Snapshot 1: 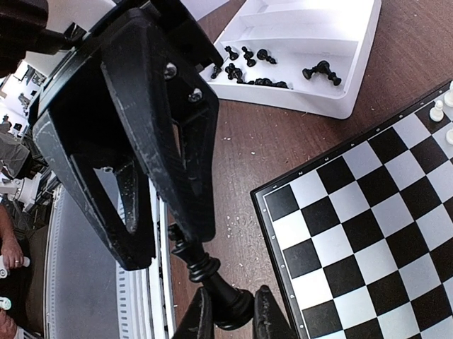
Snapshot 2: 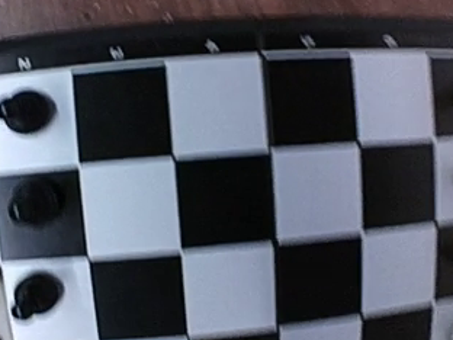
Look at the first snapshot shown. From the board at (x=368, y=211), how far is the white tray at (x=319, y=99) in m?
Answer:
0.131 m
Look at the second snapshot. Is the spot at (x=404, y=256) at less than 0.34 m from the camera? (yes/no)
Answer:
Yes
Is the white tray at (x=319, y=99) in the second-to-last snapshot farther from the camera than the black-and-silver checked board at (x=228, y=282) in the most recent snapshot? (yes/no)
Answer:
Yes
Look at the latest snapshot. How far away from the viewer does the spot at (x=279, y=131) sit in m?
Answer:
0.166 m
